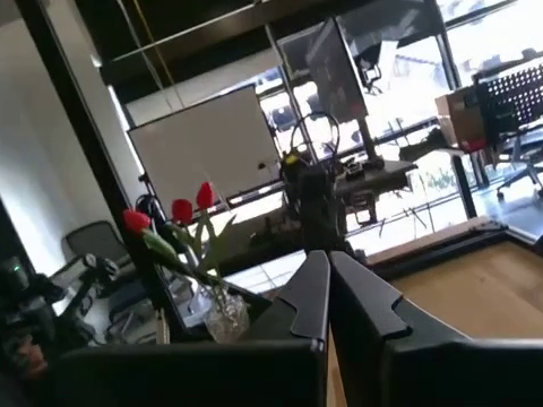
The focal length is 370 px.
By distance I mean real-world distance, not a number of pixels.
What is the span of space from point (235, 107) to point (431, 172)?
185.6cm

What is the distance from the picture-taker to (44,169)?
3523mm

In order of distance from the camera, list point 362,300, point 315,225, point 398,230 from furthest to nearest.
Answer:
1. point 398,230
2. point 315,225
3. point 362,300

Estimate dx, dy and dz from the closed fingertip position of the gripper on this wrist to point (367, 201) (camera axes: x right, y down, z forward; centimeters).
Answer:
(14.4, -2.2, 50.4)

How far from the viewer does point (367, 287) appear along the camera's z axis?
0.255 feet

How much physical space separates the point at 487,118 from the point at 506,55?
1.90 meters

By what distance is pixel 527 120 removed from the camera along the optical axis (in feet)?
6.94

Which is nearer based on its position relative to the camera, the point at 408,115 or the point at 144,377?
the point at 144,377

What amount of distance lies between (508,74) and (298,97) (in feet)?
6.63

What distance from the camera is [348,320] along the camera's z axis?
0.260 feet

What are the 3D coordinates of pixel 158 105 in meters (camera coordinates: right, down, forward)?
(-1.124, -0.986, 3.794)

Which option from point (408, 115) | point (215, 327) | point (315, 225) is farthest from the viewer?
point (408, 115)

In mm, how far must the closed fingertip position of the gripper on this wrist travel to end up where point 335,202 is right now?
484

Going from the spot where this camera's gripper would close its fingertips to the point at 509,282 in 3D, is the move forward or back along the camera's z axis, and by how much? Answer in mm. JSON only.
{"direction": "forward", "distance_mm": 477}

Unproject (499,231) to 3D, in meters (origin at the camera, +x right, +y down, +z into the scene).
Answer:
(0.479, 0.058, 0.734)

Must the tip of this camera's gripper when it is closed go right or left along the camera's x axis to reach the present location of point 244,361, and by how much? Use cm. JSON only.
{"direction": "left", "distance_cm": 2.2}

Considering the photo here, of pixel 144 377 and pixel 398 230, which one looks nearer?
pixel 144 377

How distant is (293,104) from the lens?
3732mm

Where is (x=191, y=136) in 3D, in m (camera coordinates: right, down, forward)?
(-0.710, -0.607, 3.381)

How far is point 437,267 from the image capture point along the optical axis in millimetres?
733

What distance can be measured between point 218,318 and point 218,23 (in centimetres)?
362.3

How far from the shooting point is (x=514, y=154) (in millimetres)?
3166

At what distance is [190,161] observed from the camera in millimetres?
3379

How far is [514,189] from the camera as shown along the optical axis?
10.723ft

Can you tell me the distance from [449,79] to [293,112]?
1.58m

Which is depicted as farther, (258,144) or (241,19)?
(241,19)

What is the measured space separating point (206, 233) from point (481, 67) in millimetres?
3849
